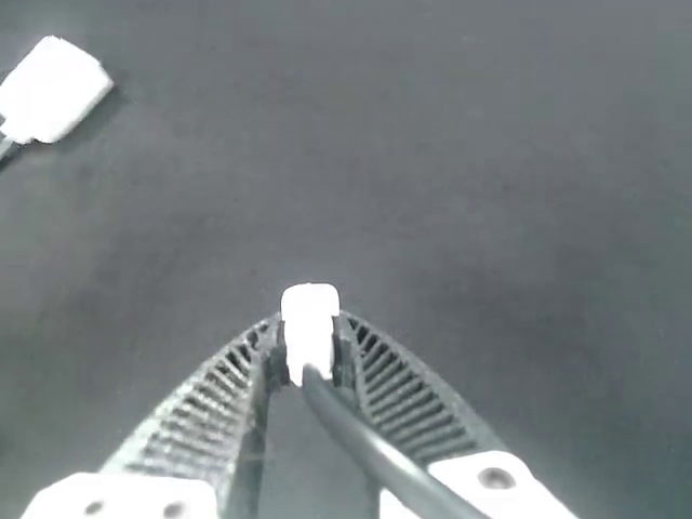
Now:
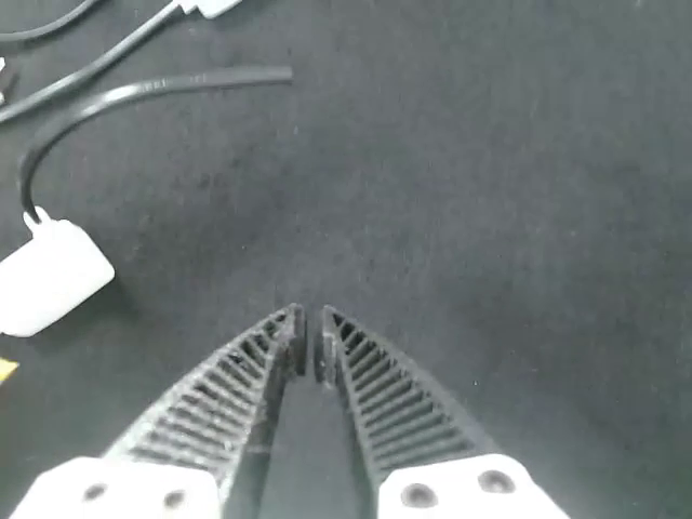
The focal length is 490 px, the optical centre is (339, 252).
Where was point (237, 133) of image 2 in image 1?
[100, 246]
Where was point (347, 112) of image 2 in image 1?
[210, 198]
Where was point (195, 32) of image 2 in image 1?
[39, 161]
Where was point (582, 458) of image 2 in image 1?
hidden
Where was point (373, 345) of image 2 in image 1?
on the gripper
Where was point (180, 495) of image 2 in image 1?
on the gripper
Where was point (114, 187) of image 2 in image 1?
out of view
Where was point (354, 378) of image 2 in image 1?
on the gripper
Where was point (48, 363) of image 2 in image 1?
out of view
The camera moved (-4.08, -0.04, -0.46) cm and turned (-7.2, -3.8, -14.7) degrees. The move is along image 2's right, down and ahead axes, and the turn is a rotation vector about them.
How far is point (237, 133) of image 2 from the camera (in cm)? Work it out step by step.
Same point in image 1: (100, 246)
Lens distortion: small
With the camera's turn undone = (100, 246) rotated by (7.2, 3.8, 14.7) degrees = (152, 130)
Parallax in x = 152 - 237 = -85 px
Pixels from centre = 152 - 339 = -187 px
Depth = (focal length * move right - pixels from centre * move ahead) / parallax = (490 * (-4.08) - (-187) * (-0.46)) / (-85) = (-1999.2 - 86.02) / (-85) = -2085.22 / (-85) = 24.5 cm
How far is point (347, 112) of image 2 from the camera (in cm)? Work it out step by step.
Same point in image 1: (210, 198)
Lens distortion: small
With the camera's turn undone = (210, 198) rotated by (7.2, 3.8, 14.7) degrees = (267, 109)
Parallax in x = 267 - 347 = -80 px
Pixels from centre = 267 - 339 = -72 px
Depth = (focal length * move right - pixels from centre * move ahead) / parallax = (490 * (-4.08) - (-72) * (-0.46)) / (-80) = (-1999.2 - 33.12) / (-80) = -2032.32 / (-80) = 25.4 cm
